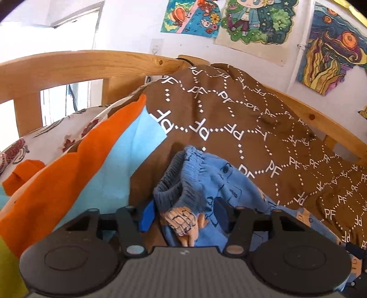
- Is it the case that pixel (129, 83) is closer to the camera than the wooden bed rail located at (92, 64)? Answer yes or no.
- no
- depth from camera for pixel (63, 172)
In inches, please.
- 4.0 inches
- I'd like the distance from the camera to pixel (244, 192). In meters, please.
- 0.213 meters
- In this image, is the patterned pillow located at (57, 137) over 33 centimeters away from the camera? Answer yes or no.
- no
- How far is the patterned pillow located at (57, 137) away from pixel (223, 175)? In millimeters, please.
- 209 millimeters
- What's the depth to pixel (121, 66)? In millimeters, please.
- 298 millimeters
